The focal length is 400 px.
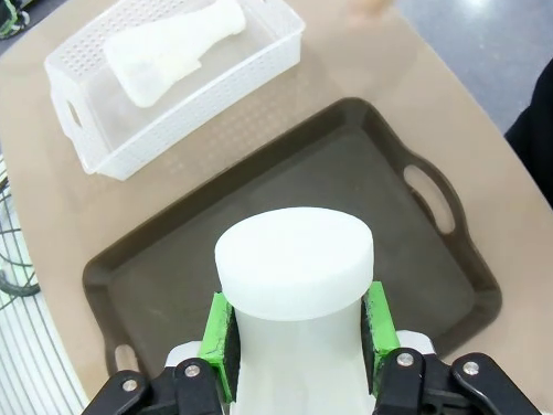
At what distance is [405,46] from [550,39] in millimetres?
1461

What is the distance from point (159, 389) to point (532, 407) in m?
0.100

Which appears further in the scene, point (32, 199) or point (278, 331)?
point (32, 199)

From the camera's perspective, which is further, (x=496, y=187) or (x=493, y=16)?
(x=493, y=16)

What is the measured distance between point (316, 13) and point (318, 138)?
0.189 meters

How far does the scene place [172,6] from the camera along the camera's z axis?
0.505m

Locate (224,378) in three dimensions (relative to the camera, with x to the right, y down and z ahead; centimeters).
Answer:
(-1.6, 5.0, 10.9)

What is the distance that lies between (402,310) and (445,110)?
237 millimetres

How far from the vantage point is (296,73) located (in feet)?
1.545

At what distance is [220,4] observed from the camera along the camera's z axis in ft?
1.472

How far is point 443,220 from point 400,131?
113mm

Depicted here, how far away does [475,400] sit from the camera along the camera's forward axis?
3.28 inches

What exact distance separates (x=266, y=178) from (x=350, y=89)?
0.147 m

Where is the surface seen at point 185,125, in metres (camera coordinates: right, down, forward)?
(-0.104, -0.095, 0.447)

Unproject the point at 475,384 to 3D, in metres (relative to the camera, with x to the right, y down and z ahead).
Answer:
(0.050, 0.044, 0.085)

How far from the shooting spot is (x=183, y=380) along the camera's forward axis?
9.9 centimetres

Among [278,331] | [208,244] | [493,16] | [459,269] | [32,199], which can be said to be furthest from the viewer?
[493,16]

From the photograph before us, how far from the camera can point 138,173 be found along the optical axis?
0.472 m

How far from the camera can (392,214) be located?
414 mm

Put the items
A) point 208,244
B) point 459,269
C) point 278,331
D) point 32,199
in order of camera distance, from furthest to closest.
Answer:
point 32,199 > point 208,244 > point 459,269 > point 278,331

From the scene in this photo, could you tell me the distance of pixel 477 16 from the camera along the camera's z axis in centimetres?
140.9

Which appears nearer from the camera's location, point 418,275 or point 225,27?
point 418,275

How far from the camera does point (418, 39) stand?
46.2 cm
